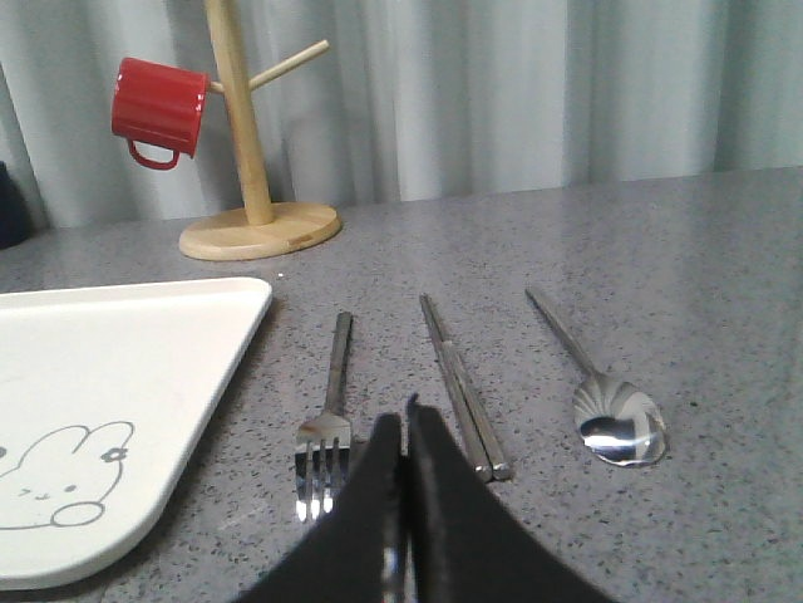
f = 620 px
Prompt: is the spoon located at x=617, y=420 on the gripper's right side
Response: Yes

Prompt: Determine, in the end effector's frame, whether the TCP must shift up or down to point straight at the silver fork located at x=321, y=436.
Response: Shift down.

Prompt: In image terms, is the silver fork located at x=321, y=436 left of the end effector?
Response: Yes

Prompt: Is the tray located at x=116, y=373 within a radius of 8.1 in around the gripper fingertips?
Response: No

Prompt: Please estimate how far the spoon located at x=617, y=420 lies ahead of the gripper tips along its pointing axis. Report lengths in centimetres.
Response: Roughly 13.1 cm ahead of the tips.

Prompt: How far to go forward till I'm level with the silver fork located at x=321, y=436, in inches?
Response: 5.0 in.

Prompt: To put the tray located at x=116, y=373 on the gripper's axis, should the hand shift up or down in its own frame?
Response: In the gripper frame, the vertical direction toward the tray located at x=116, y=373 is down.

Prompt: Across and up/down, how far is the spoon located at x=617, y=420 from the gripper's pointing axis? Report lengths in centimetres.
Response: It's 9.0 cm to the right and 7.6 cm down.

